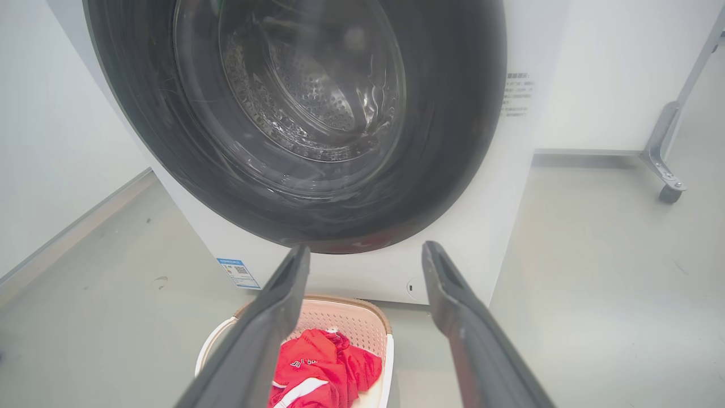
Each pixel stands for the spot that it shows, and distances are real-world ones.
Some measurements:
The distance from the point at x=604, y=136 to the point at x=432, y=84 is 0.855 m.
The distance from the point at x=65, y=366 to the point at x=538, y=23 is 1.002 m.
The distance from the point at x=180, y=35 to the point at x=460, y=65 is 0.306 m.
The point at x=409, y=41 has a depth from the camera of 0.255 m.
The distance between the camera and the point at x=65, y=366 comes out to 0.575 m.
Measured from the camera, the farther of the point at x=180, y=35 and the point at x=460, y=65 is the point at x=180, y=35.
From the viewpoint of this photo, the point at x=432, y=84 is 0.268 m away.
